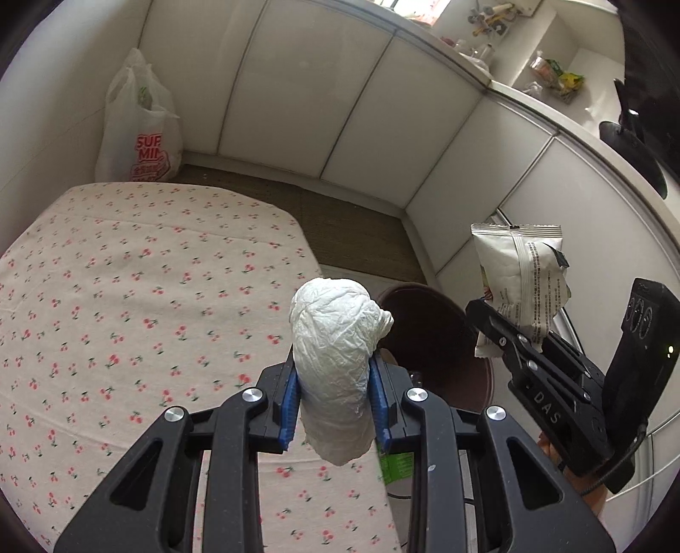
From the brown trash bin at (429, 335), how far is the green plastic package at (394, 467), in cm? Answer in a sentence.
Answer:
A string stretched from the brown trash bin at (429, 335) to the green plastic package at (394, 467) would measure 31.7 centimeters.
